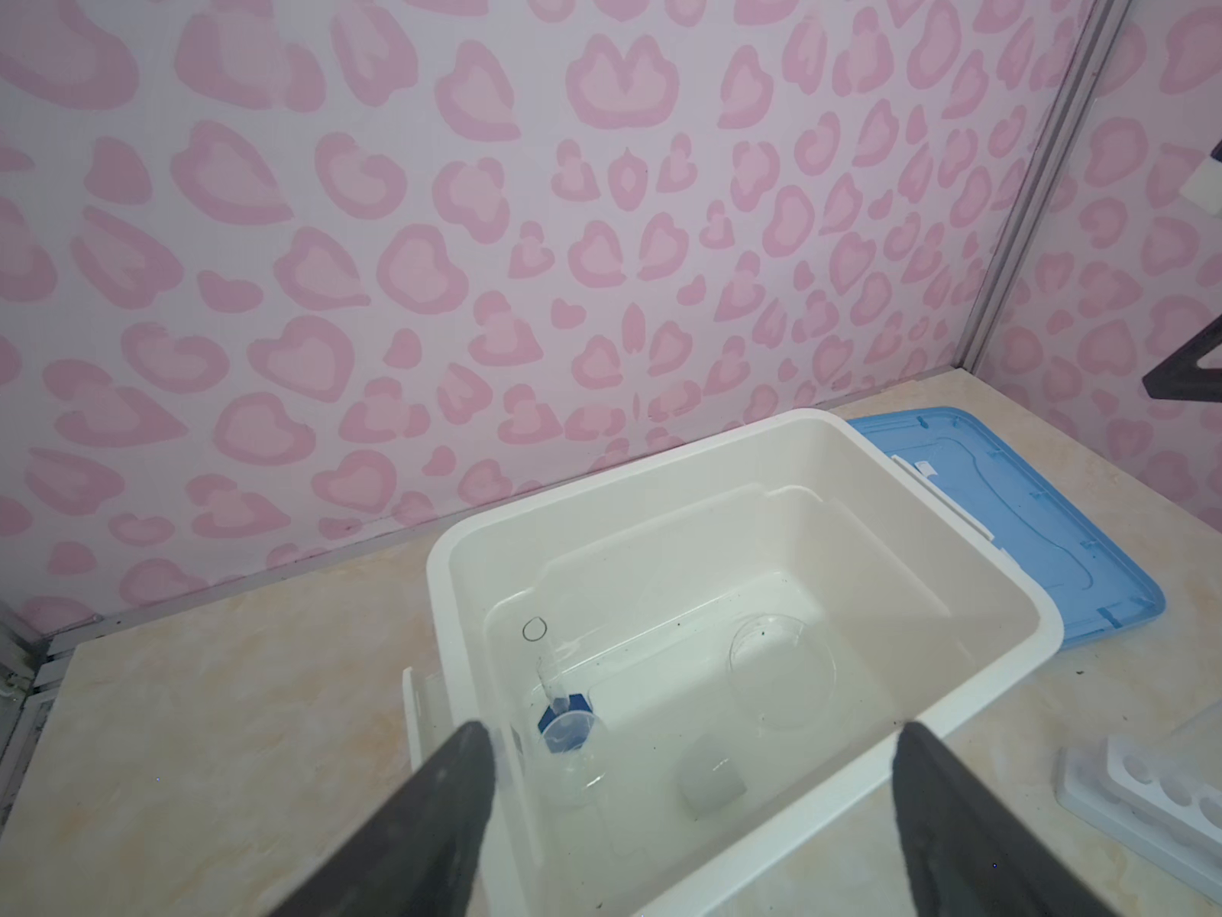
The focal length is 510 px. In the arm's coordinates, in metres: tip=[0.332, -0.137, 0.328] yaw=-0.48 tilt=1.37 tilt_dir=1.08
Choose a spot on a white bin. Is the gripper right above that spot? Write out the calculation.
White bin: pixel (775, 520)
Going straight down, the gripper lands: below the image
Offset right in the image ≈ 0.098 m
Offset up in the image ≈ 0.298 m
Image right, in the arm's axes = (cos(yaw), sin(yaw)) = (cos(-0.48), sin(-0.48)) = (0.887, -0.462)
Image up, in the arm's axes = (-sin(yaw), cos(yaw)) = (0.462, 0.887)
Move = offset right × image right + offset up × image up = 0.098 × (0.887, -0.462) + 0.298 × (0.462, 0.887) = (0.225, 0.219) m
New position = tip + move = (0.332, -0.137) + (0.225, 0.219) = (0.557, 0.082) m
Distance to move = √(0.225² + 0.219²) = 0.314 m
Lined up (within 0.02 m)? 0.314 ≥ 0.02, so no
